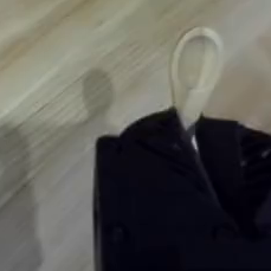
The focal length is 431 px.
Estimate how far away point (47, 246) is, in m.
0.296
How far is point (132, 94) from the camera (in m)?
0.348
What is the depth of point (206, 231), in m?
0.125
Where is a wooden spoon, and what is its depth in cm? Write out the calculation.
Location: (196, 69)
Opposite edges: (170, 66), (214, 86)
Span in pixels = √((214 − 170)² + (86 − 66)²) = 48 px
True span ≈ 2.2 cm
Depth = focal length × true span ÷ span in pixels = 431 × 2.2 ÷ 48 = 19.8 cm
